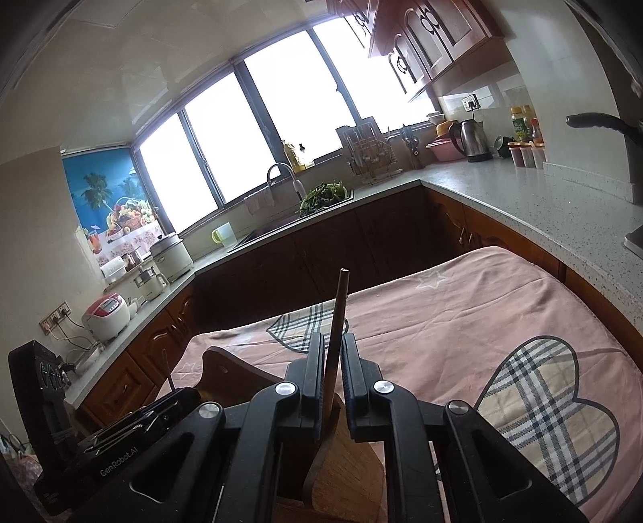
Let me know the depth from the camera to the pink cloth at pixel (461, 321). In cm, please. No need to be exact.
31 cm.
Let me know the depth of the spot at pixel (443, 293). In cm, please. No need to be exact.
38 cm.
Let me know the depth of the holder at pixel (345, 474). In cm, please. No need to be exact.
11 cm.
